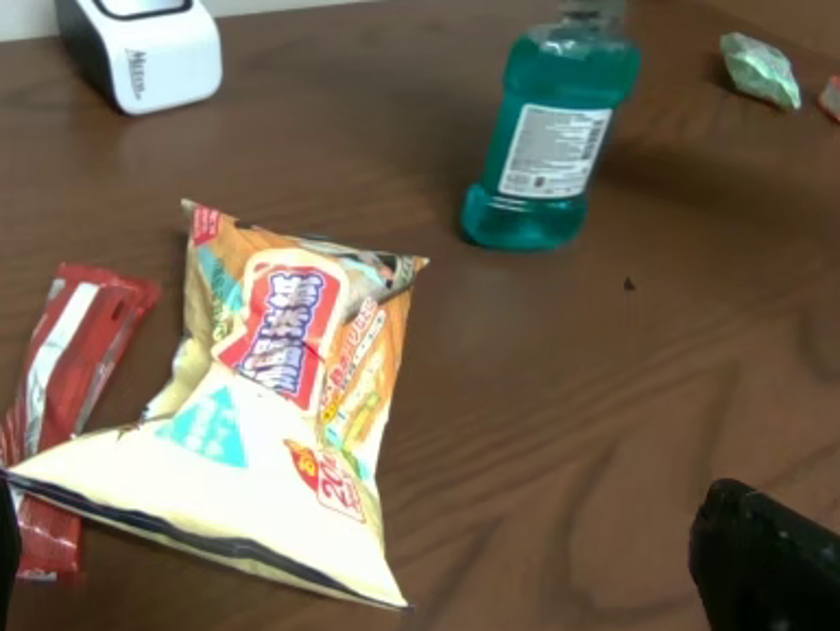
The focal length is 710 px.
Q: How far does the bottle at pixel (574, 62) sit from the gripper fingertips (cm)? Digits only.
A: 31.9
Q: how far till the fingertips are even with the packet at pixel (236, 477)
Answer in cm. Digits only.
A: 11.4
Q: Looking at the image, is the packet at pixel (236, 477) situated on the gripper's left or right?
A: left
